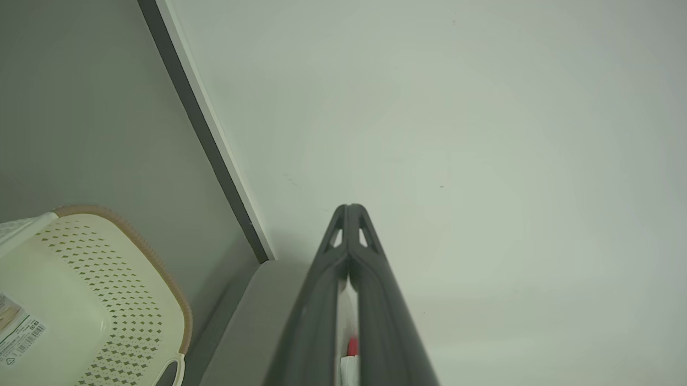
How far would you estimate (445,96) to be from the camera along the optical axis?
546 mm

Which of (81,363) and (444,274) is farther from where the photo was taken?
(444,274)

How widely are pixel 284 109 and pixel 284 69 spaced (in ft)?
0.261

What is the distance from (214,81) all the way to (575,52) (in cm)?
70.5

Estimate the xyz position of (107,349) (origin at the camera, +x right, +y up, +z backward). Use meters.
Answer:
(-0.389, -0.258, -0.410)

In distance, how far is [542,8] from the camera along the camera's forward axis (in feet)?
1.476

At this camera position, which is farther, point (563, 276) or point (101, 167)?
point (563, 276)

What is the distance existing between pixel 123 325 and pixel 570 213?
93.7 cm

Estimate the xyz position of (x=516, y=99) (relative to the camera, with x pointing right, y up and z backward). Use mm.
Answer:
(353, 191, -533)

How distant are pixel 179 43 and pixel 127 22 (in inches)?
3.76

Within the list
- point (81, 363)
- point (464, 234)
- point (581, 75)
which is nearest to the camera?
point (81, 363)

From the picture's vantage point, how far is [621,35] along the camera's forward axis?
43.5cm

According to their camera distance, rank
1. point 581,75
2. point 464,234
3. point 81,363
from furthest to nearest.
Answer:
1. point 464,234
2. point 581,75
3. point 81,363

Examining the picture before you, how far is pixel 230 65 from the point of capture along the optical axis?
0.544m

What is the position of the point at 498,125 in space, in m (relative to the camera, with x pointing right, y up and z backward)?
(0.333, 0.146, -0.564)

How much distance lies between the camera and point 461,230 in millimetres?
673

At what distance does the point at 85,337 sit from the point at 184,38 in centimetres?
56.1

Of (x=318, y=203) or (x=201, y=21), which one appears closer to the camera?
(x=201, y=21)

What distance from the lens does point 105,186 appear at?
45.7 cm

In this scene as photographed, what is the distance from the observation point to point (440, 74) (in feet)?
1.726

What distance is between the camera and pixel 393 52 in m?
0.514

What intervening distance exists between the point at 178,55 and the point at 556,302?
1.163m

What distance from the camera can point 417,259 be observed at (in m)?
0.743
